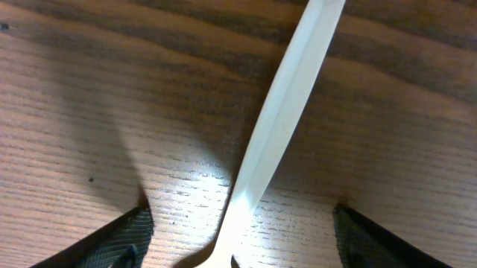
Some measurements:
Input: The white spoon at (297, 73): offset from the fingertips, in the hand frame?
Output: 0.017 metres to the right, 0.057 metres up, 0.001 metres back.
